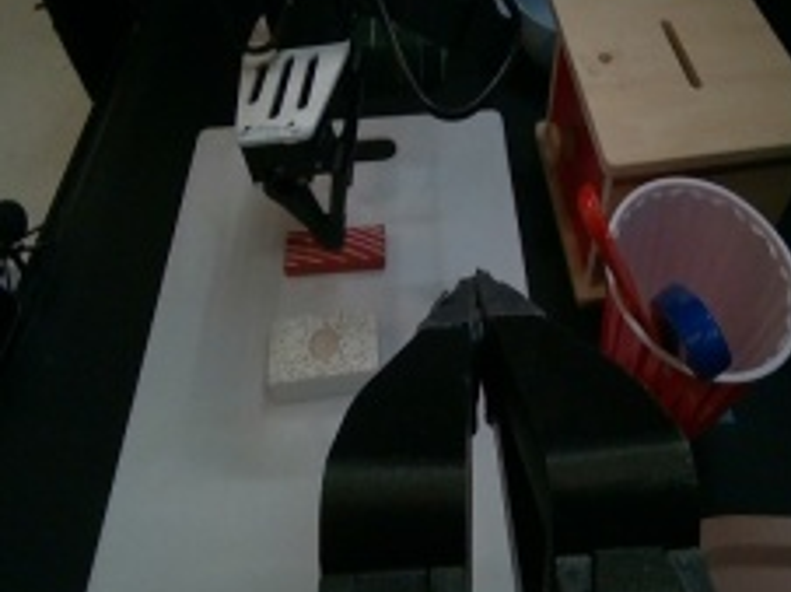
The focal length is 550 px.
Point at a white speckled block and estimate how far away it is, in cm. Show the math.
Position in the image: (309, 355)
Edge pixels: (272, 360), (376, 352)
Span in pixels = √((376 − 272)² + (360 − 352)²) = 104 px
True span ≈ 6.9 cm
Depth = focal length × true span / span in pixels = 550 × 6.9 / 104 = 36.5 cm
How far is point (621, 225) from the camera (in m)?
0.316
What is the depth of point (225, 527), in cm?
32.7
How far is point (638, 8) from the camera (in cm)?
41.5
